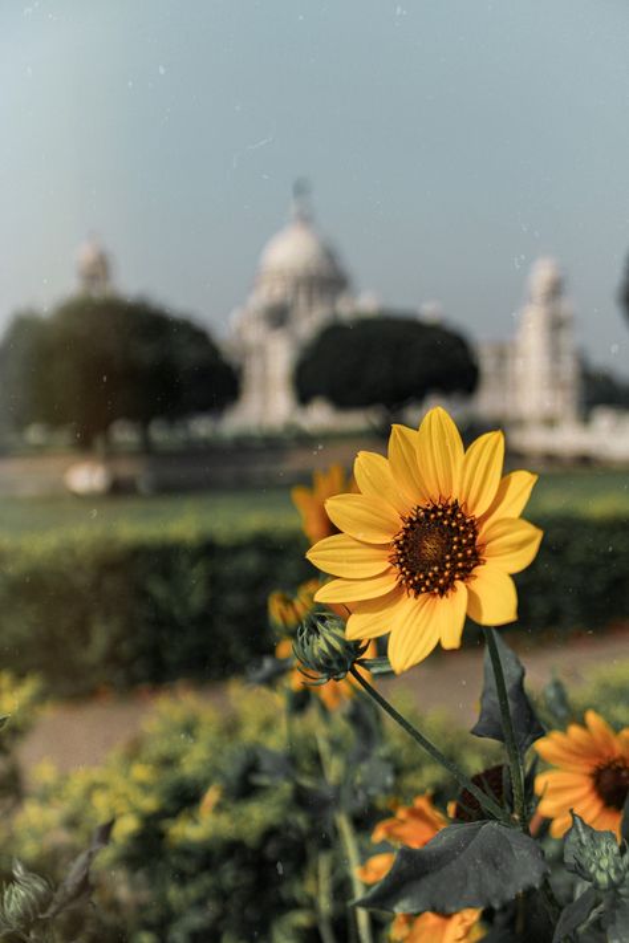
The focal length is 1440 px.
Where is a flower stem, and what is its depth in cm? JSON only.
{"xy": [507, 730], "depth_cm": 50.9}
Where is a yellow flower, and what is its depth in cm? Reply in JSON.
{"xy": [429, 539], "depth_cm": 50.7}
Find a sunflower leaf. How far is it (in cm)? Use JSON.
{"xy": [461, 872], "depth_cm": 50.6}
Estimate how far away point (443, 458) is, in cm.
50.9
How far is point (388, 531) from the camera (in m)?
0.509
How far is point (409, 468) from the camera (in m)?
0.509
